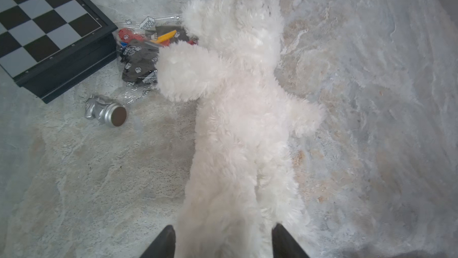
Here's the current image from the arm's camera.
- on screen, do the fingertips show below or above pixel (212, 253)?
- above
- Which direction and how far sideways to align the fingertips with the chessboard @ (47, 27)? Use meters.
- 0.213 m left
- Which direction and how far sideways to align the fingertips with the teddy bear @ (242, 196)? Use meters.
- 0.016 m right
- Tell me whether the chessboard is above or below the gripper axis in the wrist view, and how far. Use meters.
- 0.104 m up
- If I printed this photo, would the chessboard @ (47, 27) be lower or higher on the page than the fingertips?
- higher
